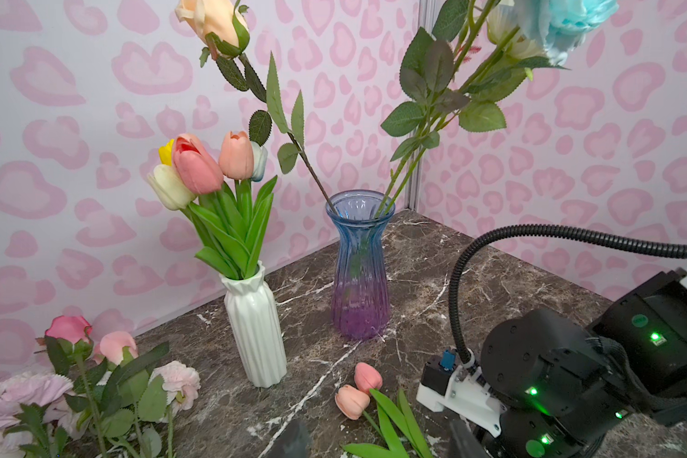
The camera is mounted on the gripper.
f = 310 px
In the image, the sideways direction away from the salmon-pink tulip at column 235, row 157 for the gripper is right.
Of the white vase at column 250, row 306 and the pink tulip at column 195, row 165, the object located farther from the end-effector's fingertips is the white vase.
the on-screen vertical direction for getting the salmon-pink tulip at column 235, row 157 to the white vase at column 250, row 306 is down
